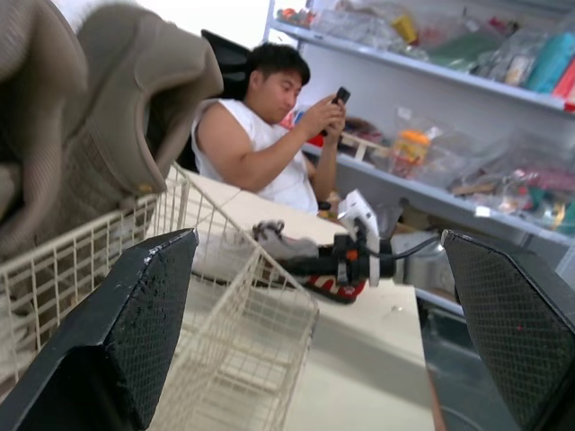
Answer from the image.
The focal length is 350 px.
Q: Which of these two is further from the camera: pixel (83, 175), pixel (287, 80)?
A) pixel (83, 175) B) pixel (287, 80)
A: B
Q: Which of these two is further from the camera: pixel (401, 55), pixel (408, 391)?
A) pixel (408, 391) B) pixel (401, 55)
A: B
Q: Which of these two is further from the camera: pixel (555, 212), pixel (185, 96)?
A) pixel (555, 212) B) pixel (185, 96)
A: A
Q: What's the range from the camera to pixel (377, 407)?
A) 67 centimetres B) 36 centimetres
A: B
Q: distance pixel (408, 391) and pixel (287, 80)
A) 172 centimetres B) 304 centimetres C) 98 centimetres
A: C
